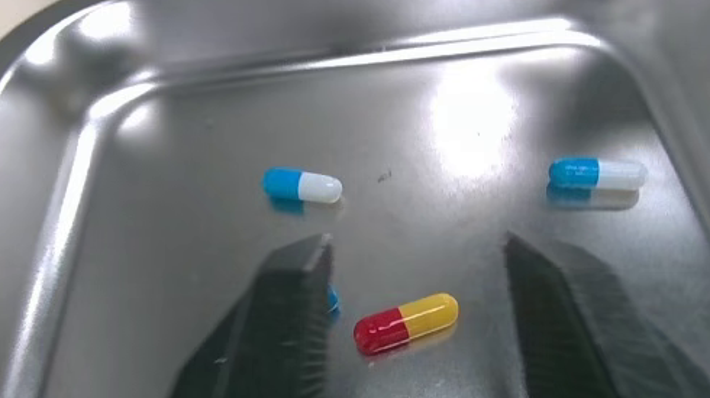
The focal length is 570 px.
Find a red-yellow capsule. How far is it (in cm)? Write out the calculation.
Position in the image: (402, 324)
Endpoints: (355, 340), (458, 306)
Span in the image = √((458 − 355)² + (340 − 306)²) = 108 px
Real span ≈ 2.4 cm
Depth = focal length × real span / span in the image = 570 × 2.4 / 108 = 12.7 cm
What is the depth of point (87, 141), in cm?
16.5
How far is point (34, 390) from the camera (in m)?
0.12
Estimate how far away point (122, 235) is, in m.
0.15
